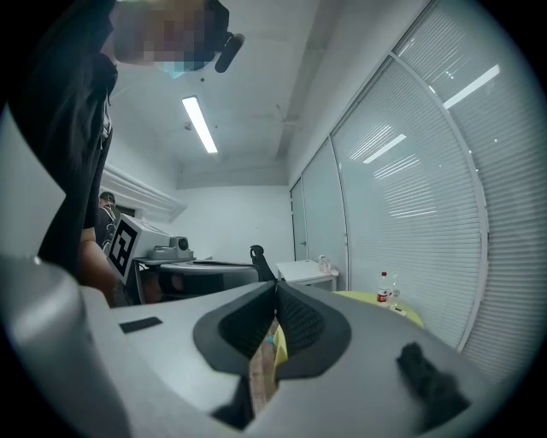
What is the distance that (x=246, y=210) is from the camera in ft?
10.44

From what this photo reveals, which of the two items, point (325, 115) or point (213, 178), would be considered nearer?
point (325, 115)

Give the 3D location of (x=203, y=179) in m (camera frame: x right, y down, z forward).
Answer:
(-1.922, -1.057, 3.162)

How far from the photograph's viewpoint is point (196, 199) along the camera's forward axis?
3060 millimetres

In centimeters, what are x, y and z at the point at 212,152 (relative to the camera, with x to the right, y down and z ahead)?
(-122.5, -128.7, 223.1)

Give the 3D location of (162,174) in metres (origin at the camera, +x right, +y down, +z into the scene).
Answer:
(-2.657, -1.027, 2.406)

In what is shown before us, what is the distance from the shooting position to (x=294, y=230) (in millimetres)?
3135

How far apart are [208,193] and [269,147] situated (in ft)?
6.59

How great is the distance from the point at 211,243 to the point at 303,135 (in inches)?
123.35

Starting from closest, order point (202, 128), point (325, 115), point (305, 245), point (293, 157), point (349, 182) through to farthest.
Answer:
point (349, 182) → point (325, 115) → point (202, 128) → point (305, 245) → point (293, 157)

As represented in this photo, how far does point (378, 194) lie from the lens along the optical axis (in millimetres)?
834

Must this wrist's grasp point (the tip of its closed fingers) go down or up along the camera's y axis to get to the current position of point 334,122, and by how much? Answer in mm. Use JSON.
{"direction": "up", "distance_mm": 1160}

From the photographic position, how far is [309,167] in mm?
2095

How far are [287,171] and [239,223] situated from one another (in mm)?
1895

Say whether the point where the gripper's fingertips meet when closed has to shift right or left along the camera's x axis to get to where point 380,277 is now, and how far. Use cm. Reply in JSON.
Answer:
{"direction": "right", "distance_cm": 84.4}

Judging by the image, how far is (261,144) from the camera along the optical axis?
295.6cm

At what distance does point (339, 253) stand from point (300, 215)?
142.6 centimetres

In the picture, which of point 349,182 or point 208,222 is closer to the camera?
point 349,182

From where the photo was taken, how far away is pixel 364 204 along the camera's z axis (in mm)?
990

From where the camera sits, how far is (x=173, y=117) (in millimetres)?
1678

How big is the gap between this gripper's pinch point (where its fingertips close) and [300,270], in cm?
157.8

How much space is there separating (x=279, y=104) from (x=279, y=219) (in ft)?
8.18

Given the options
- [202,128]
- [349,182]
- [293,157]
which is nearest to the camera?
[349,182]

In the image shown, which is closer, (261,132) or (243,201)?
(261,132)

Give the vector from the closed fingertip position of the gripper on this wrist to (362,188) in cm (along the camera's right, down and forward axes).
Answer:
(78.7, -31.5, 89.1)

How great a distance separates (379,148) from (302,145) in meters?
1.78

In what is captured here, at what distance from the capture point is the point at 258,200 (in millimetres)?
3253
